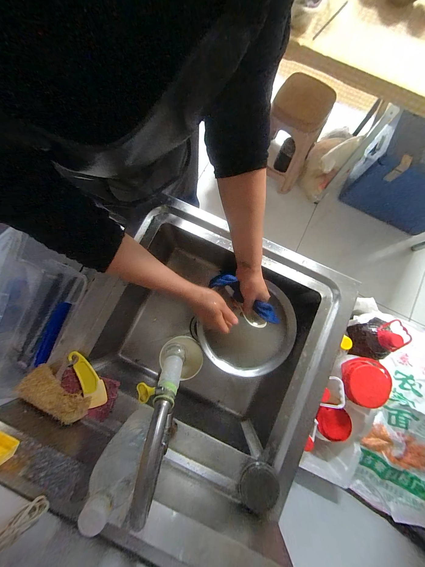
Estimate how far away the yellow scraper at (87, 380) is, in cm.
46.0
